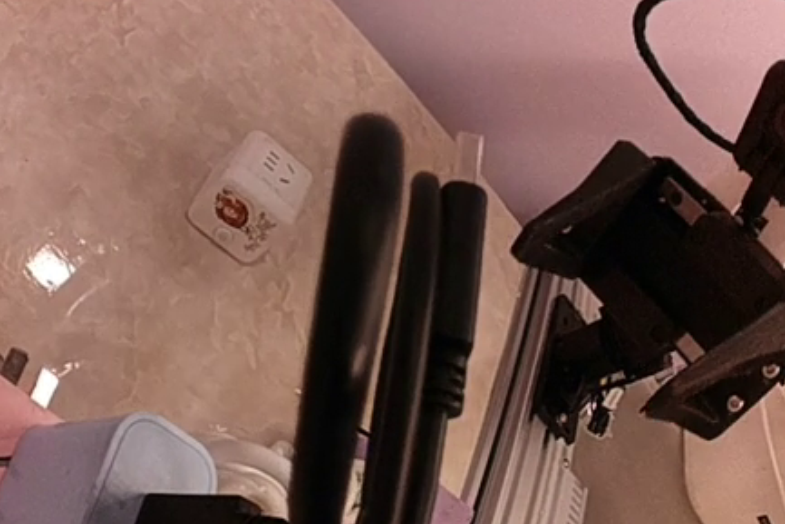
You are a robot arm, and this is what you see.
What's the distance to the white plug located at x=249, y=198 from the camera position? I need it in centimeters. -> Around 39.1 cm
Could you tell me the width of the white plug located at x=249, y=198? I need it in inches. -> Around 3.0 in
